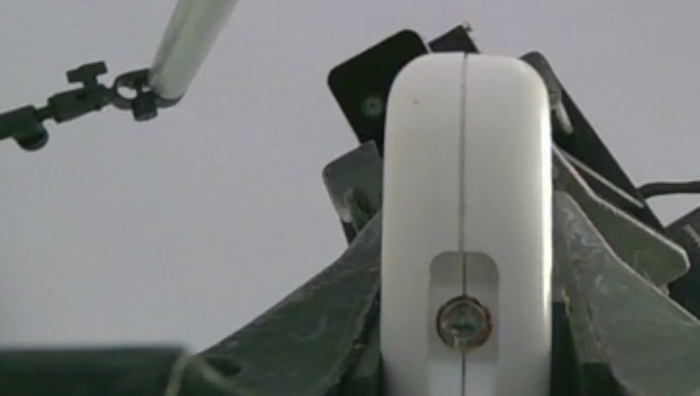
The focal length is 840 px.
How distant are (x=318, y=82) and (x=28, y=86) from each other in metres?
0.295

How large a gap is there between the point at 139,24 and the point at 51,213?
0.701ft

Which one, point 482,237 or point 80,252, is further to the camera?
point 80,252

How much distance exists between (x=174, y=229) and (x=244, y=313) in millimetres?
112

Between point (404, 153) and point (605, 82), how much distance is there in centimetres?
90.9

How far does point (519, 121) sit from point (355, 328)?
29 mm

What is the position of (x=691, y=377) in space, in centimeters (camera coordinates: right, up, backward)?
(3.1, -1.7, -7.5)

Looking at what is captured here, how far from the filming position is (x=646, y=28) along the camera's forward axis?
94.1 cm

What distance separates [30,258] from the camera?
905mm

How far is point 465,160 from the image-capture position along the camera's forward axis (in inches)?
3.16

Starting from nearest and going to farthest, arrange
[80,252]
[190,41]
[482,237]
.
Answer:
1. [482,237]
2. [190,41]
3. [80,252]

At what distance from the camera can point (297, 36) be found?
93.5 centimetres

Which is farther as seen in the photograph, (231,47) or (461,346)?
(231,47)

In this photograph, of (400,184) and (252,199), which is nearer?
(400,184)

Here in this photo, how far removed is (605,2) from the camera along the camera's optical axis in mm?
943

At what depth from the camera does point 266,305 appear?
2.972 ft

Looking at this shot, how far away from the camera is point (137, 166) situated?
3.011 feet

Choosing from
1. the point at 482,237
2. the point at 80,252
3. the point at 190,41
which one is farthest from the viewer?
the point at 80,252

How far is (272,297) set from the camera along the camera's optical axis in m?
0.908

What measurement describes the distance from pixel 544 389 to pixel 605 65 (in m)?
0.918

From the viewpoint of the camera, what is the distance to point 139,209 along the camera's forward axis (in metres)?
0.914

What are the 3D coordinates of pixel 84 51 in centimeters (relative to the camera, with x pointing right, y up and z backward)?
(-27.4, 15.6, -92.9)

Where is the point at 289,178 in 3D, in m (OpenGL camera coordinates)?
(-0.060, 0.022, -0.920)
